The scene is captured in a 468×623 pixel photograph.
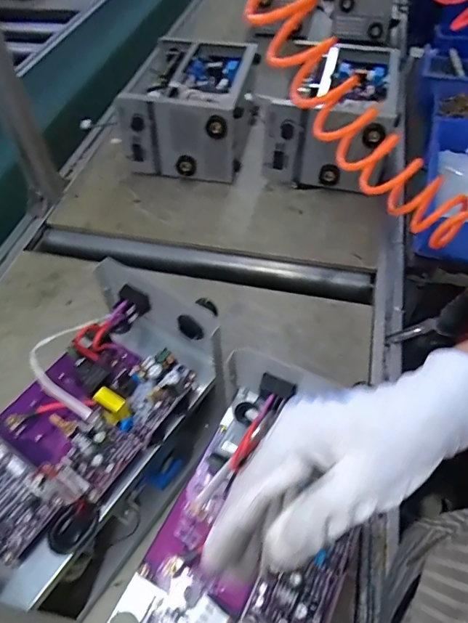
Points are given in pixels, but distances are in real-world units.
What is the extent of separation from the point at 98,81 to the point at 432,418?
5.157ft

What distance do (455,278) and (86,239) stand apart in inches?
25.23

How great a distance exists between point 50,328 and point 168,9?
1.213 meters

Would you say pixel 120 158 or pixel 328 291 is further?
pixel 120 158

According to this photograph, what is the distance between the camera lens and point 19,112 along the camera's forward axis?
2.465 feet

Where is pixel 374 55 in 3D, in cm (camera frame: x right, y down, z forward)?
(28.4, -51.7, 91.5)

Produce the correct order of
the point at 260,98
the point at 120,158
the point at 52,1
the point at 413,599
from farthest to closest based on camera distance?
the point at 52,1
the point at 260,98
the point at 120,158
the point at 413,599

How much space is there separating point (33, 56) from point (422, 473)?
1638 mm

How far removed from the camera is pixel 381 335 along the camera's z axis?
2.191ft

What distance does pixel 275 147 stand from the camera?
32.29 inches

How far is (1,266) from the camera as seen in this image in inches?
31.33

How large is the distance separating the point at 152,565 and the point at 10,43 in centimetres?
160.8

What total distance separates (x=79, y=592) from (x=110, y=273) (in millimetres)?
320

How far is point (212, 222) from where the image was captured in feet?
2.615

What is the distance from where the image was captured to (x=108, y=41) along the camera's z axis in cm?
191.2

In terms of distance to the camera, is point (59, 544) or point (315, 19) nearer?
point (59, 544)

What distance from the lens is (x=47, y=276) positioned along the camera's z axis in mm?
746

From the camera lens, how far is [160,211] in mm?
845

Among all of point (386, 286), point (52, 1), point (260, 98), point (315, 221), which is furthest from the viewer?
point (52, 1)

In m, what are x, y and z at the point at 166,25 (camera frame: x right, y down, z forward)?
(-0.216, -0.921, 1.461)

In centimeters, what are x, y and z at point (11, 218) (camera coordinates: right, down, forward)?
(-39.4, -16.5, 80.6)

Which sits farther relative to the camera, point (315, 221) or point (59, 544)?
point (315, 221)

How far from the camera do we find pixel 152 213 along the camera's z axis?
0.847 meters
